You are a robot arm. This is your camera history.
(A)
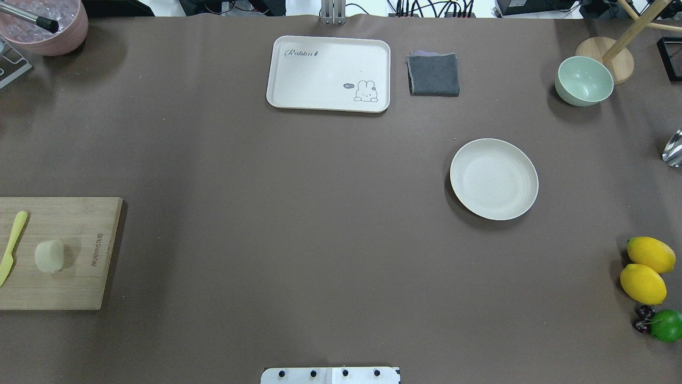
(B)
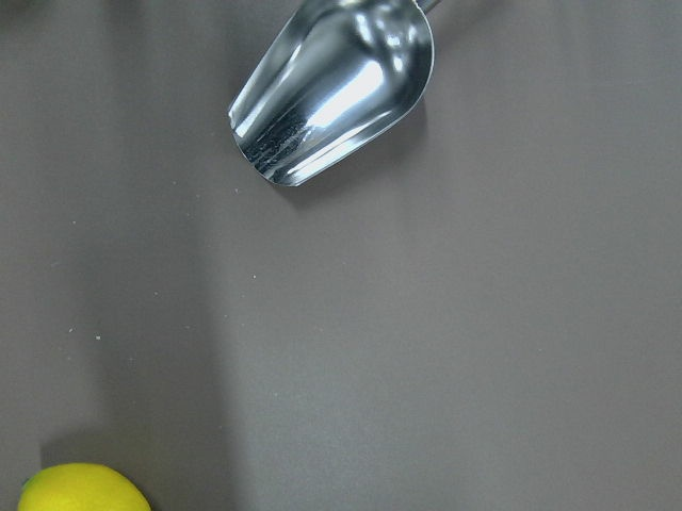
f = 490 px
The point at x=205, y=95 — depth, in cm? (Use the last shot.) 34.7 cm.
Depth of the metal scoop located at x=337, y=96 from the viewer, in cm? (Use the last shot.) 32.8 cm.
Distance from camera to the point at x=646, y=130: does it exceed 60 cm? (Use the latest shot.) No.
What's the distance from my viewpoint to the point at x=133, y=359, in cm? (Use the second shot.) 34.9 cm.
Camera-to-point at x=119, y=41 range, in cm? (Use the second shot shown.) 34.3 cm.
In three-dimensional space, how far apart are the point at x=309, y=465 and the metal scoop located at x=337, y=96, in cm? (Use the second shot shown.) 26.2 cm.
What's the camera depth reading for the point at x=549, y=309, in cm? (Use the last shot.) 36.4 cm.
